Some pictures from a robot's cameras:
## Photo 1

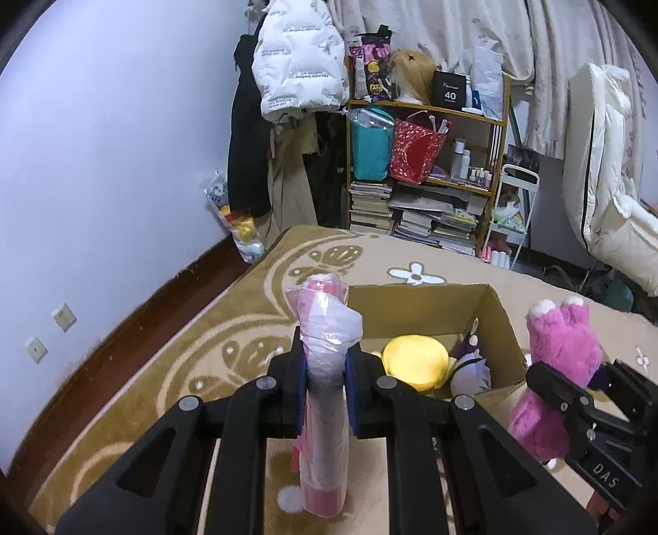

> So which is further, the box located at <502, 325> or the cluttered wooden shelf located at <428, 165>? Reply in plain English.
Of the box located at <502, 325> and the cluttered wooden shelf located at <428, 165>, the more distant from the viewpoint is the cluttered wooden shelf.
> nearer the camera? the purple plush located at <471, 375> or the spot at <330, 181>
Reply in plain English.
Of the two, the purple plush located at <471, 375> and the spot at <330, 181>, the one nearest the camera is the purple plush located at <471, 375>.
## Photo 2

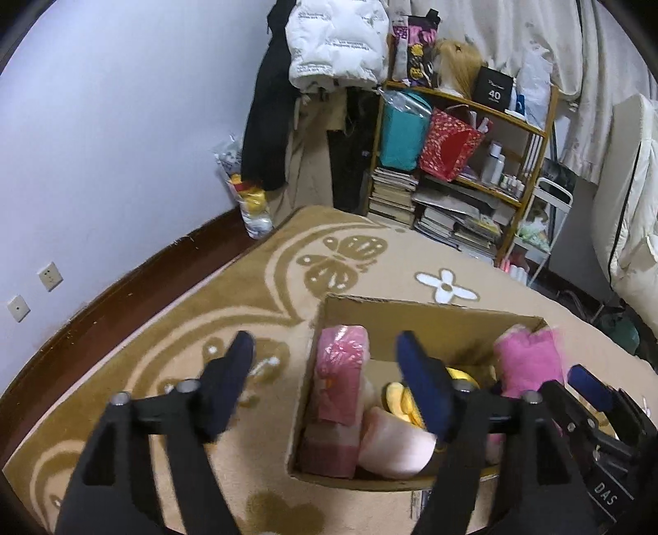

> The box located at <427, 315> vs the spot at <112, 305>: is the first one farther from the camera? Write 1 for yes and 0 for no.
0
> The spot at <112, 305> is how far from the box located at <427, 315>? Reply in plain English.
A string stretched from the box located at <427, 315> to the spot at <112, 305> would measure 114.8cm.
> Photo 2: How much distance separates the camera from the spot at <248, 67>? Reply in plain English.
The z-distance from the camera to the spot at <248, 67> is 84.0cm.
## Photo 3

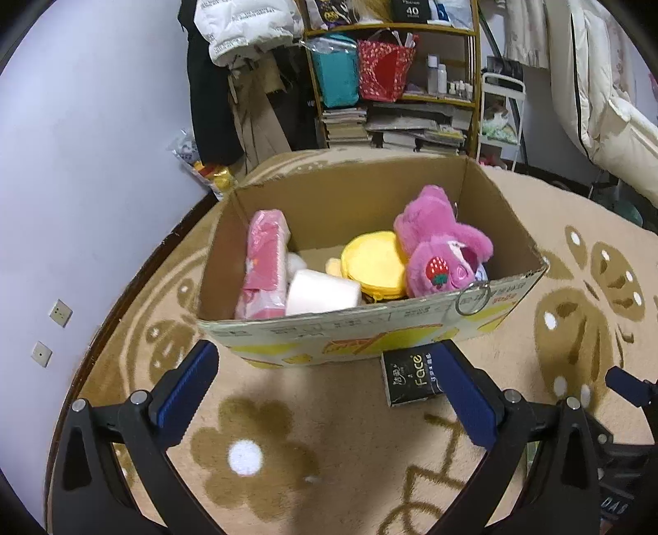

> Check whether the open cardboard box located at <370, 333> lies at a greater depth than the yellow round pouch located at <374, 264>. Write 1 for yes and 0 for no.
0
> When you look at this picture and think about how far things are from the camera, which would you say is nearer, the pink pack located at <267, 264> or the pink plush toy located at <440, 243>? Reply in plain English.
Looking at the pink pack located at <267, 264> and the pink plush toy located at <440, 243>, the camera sits closer to the pink plush toy.
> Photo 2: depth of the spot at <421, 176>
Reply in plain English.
The distance from the camera to the spot at <421, 176> is 102.4cm.
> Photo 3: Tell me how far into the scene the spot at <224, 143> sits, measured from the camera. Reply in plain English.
The estimated depth of the spot at <224, 143> from the camera is 91.9cm.
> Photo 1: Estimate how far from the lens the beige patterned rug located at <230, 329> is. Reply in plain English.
The distance from the camera to the beige patterned rug located at <230, 329> is 40.4cm.
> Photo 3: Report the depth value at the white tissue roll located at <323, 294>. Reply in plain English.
Relative to the camera, the white tissue roll located at <323, 294> sits at a depth of 18.1cm.
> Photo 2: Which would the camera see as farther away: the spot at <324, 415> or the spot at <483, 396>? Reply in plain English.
Measured from the camera, the farther of the spot at <324, 415> and the spot at <483, 396> is the spot at <324, 415>.
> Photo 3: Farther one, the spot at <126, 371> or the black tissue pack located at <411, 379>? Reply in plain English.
Seen from the camera, of the spot at <126, 371> and the black tissue pack located at <411, 379> the further one is the spot at <126, 371>.
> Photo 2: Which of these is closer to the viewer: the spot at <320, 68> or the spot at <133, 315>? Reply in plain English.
Out of the spot at <320, 68> and the spot at <133, 315>, closest to the camera is the spot at <320, 68>.
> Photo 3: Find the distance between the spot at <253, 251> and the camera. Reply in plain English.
The depth of the spot at <253, 251> is 23.6cm.
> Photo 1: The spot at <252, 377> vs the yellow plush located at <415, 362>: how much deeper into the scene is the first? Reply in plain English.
Compared with the yellow plush located at <415, 362>, the spot at <252, 377> is farther from the lens by 4.4cm.
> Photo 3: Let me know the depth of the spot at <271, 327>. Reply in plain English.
Relative to the camera, the spot at <271, 327> sits at a depth of 14.3cm.
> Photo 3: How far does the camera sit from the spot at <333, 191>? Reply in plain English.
The z-distance from the camera to the spot at <333, 191> is 24.3cm.
